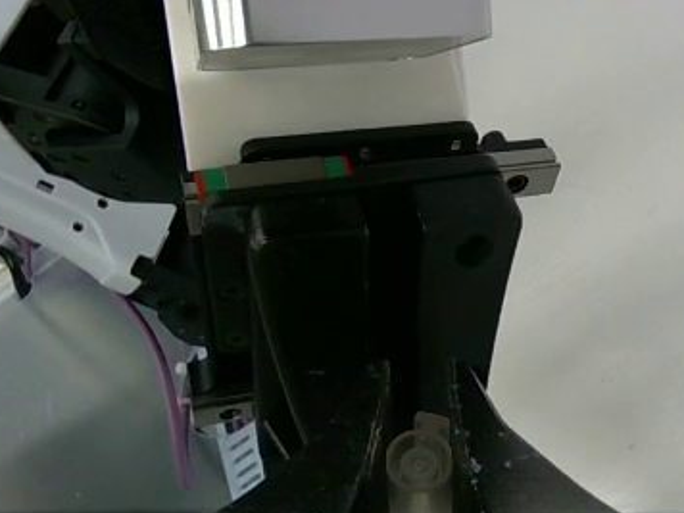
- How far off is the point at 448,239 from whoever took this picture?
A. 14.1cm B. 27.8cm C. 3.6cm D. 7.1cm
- A.
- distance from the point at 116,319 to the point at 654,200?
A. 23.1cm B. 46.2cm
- B.
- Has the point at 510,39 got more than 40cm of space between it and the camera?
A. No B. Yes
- B.
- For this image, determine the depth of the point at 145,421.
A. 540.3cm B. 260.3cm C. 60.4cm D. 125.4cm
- C.
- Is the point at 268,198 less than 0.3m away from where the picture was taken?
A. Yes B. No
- A.
